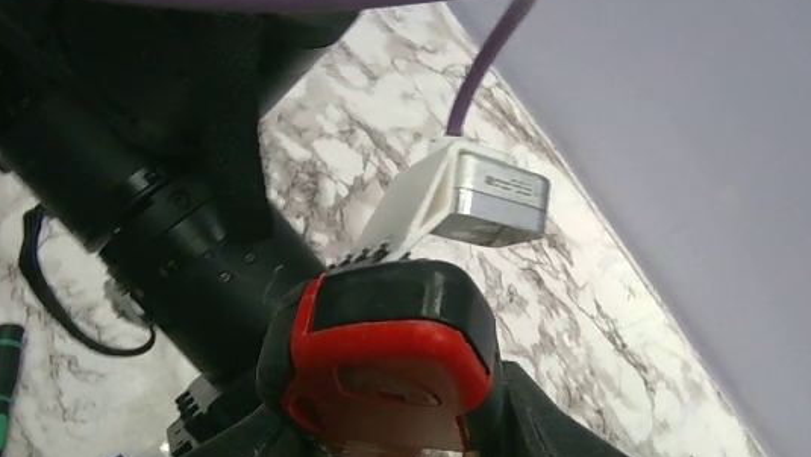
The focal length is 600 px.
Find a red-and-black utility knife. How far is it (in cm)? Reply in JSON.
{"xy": [379, 359], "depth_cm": 7.7}
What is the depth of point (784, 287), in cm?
50.9
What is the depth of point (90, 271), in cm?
41.8
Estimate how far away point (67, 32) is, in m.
0.138
